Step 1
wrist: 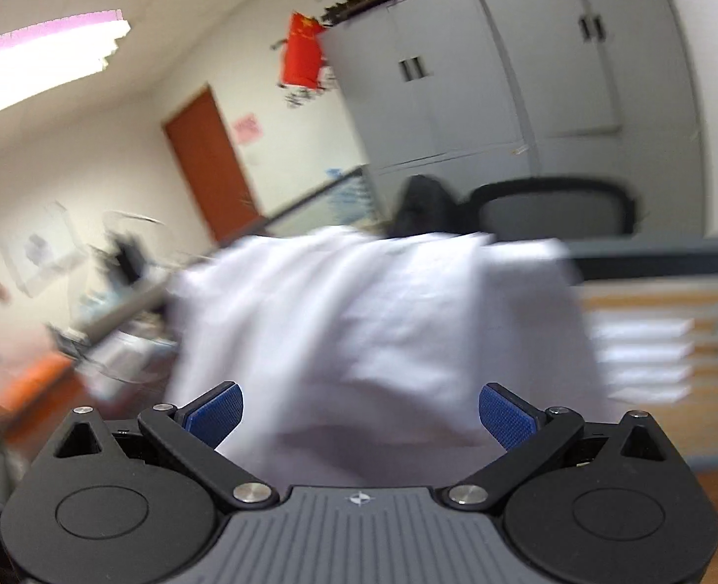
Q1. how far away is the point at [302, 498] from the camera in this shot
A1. Its depth is about 0.05 m.

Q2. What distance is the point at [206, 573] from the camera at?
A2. Approximately 0.03 m.

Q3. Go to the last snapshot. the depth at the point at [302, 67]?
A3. It's roughly 1.72 m from the lens.

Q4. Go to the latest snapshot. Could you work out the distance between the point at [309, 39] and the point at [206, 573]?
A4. Roughly 2.21 m.

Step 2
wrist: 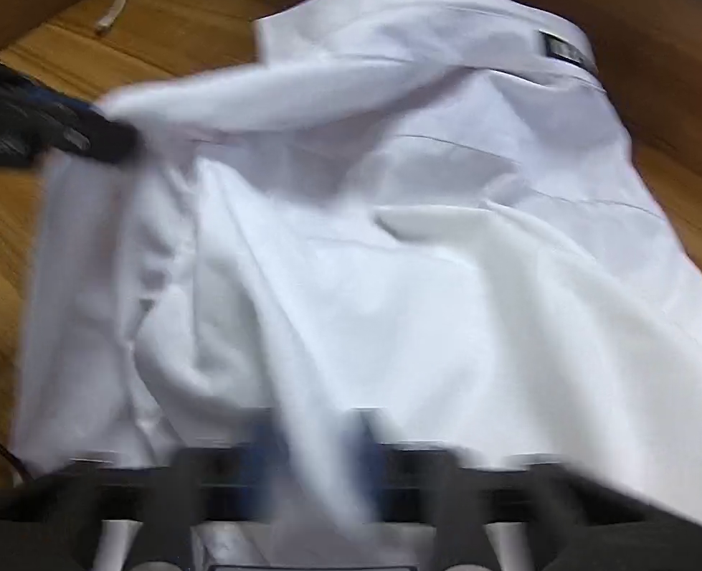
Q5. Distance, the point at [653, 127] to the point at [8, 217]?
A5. Somewhere around 0.49 m.

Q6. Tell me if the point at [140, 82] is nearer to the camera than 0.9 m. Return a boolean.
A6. True

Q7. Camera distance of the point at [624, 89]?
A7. Roughly 0.36 m from the viewpoint.

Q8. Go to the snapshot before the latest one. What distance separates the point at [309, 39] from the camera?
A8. 1.68 m.

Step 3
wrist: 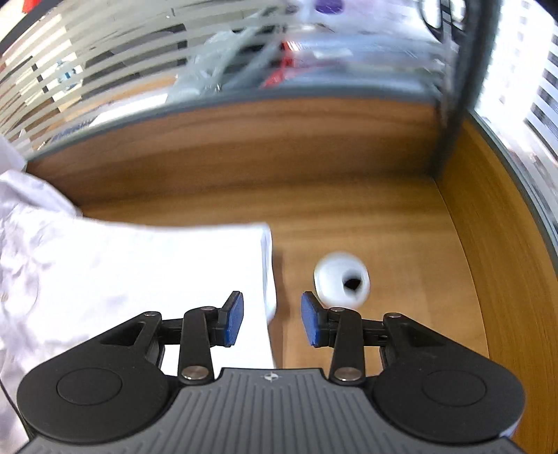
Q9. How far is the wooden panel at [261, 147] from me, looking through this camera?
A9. Its depth is about 0.29 m.

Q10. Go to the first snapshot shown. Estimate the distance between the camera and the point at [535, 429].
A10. It's about 0.08 m away.

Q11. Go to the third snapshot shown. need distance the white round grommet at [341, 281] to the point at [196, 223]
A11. About 0.19 m.

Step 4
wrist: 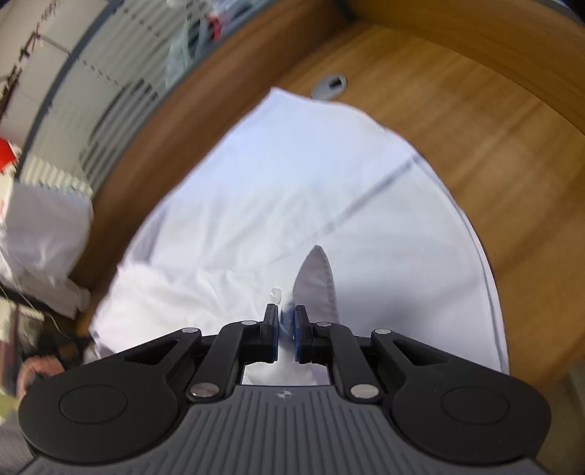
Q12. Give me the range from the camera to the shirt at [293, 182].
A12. 0.29 m.

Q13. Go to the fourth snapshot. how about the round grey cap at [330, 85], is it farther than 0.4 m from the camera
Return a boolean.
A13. False

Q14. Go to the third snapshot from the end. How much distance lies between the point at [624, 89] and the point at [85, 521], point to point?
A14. It's about 0.44 m.

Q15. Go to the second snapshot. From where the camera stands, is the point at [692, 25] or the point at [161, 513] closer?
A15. Closer: the point at [161, 513]

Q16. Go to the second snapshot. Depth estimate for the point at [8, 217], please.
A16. The camera is 0.30 m from the point at [8, 217].

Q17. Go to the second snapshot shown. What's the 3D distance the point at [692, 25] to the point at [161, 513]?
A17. About 0.41 m apart.

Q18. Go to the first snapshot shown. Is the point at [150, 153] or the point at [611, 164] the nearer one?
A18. Should be the point at [611, 164].

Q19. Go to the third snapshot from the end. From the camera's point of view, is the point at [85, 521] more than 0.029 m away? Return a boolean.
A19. True

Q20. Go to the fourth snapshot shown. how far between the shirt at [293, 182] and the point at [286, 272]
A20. Around 0.10 m, point to point.

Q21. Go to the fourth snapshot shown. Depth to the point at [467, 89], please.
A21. The camera is 0.20 m from the point at [467, 89].

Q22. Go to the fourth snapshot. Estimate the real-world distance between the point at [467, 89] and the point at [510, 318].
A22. About 0.23 m, straight-line.

